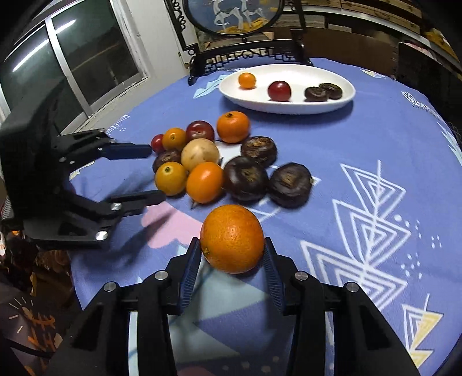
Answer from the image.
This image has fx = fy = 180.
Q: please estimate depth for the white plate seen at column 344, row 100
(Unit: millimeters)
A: about 185 mm
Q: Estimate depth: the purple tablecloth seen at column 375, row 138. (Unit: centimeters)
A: about 17.6 cm
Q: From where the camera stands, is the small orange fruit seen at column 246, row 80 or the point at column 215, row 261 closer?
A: the point at column 215, row 261
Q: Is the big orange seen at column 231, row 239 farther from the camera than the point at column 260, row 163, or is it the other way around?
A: the point at column 260, row 163
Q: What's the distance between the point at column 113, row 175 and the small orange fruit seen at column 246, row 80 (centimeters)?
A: about 30.2 cm
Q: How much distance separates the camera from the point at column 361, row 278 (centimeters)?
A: about 9.8 cm
